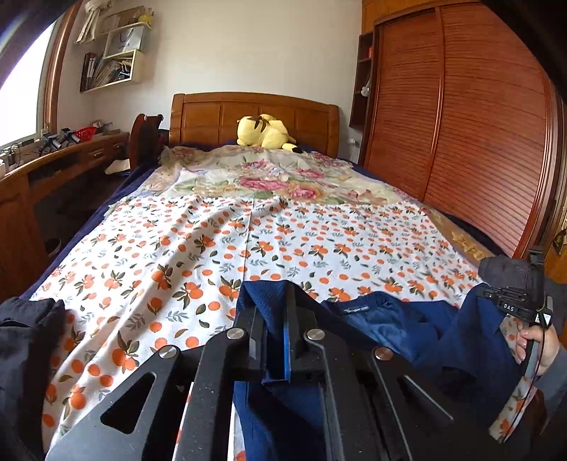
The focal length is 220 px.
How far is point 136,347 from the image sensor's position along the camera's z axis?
0.227 m

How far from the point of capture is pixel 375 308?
1.127 ft

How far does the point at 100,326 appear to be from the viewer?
0.225m

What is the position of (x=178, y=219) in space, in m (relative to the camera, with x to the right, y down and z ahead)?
(-0.267, -0.052, 0.540)

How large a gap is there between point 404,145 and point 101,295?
5.129 ft

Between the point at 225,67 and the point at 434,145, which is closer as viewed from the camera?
the point at 434,145

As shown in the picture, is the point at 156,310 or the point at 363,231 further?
the point at 363,231

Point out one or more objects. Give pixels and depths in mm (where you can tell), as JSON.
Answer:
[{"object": "blue jacket", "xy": [400, 330], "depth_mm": 280}, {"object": "black garment", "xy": [24, 340]}]

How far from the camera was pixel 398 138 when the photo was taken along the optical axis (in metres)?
1.180

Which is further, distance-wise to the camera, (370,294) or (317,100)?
(317,100)

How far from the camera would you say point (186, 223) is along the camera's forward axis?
538 millimetres

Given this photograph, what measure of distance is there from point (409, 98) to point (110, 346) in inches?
65.82

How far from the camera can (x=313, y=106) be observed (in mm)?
1564

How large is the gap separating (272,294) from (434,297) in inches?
17.57

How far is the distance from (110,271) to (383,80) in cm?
188.1

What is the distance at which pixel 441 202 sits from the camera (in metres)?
0.889

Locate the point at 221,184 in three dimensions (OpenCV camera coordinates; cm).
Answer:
(-23.8, -22.8, 87.6)

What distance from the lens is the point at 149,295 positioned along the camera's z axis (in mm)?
295
